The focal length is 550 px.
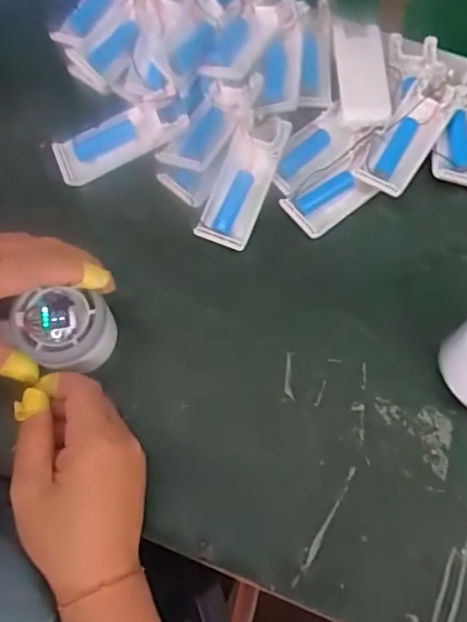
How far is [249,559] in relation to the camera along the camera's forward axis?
342 mm

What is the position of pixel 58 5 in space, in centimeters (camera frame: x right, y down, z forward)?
(-15.9, -27.7, 49.2)

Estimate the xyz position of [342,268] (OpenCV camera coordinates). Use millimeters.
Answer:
(82, -32, 413)

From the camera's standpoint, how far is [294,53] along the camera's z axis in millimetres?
442

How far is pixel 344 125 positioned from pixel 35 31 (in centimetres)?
30.0

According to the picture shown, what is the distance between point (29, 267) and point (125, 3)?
0.271 metres

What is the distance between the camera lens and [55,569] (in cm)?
29.1

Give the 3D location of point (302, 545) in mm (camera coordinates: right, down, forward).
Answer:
(43, 147, 344)

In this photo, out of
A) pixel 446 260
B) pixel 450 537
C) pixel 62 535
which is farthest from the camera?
pixel 446 260

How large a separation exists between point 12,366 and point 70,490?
92mm

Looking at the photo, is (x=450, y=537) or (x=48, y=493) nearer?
(x=48, y=493)

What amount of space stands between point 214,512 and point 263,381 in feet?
0.300

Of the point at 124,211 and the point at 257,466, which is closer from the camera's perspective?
the point at 257,466

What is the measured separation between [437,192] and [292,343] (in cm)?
16.7

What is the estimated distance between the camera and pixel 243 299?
39.9 cm

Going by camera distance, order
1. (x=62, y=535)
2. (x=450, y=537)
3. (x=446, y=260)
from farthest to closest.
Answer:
(x=446, y=260) > (x=450, y=537) > (x=62, y=535)

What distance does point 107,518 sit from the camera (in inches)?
11.52

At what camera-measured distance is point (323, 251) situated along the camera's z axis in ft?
1.367

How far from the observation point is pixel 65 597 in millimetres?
288

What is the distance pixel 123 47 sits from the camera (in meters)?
0.432

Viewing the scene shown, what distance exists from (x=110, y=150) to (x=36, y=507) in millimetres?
263

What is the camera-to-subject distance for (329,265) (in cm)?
41.4
